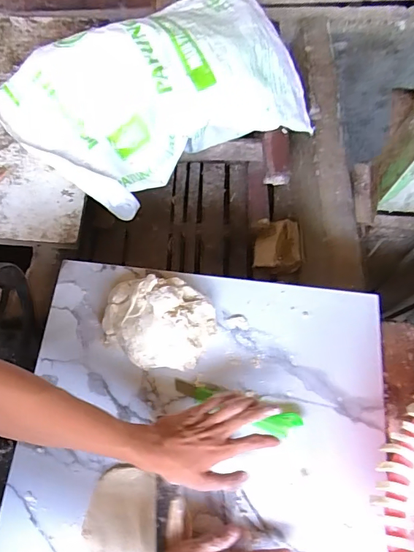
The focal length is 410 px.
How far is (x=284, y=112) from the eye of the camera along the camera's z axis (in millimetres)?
1055

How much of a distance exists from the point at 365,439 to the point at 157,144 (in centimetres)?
71.8

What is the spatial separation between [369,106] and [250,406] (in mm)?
1451

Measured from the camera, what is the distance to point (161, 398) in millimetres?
558

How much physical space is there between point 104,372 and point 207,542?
0.843 ft

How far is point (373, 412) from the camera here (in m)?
0.594

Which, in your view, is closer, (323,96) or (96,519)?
(96,519)

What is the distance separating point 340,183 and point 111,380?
77.0cm

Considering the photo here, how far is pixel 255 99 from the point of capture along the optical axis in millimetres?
976

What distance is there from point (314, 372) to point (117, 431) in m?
0.313

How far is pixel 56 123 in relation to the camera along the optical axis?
0.943 meters

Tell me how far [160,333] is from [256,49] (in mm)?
741

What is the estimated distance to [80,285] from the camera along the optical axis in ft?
2.065

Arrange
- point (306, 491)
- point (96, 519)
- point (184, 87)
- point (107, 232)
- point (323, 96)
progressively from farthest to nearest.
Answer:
point (323, 96) → point (107, 232) → point (184, 87) → point (306, 491) → point (96, 519)

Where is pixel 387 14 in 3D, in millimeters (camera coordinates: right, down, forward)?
(486, -739, 1515)

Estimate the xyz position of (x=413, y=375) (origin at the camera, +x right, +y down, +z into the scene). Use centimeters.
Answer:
(27.7, 15.6, 64.4)

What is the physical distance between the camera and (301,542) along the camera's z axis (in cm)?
49.6

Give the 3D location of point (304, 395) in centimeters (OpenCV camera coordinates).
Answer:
(12.4, 17.7, 59.0)

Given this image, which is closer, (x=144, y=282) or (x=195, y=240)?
(x=144, y=282)

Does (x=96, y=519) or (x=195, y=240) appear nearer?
(x=96, y=519)

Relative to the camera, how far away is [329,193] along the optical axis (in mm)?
1058

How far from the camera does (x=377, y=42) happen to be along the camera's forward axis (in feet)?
4.894

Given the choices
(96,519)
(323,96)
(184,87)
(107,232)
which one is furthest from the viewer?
(323,96)
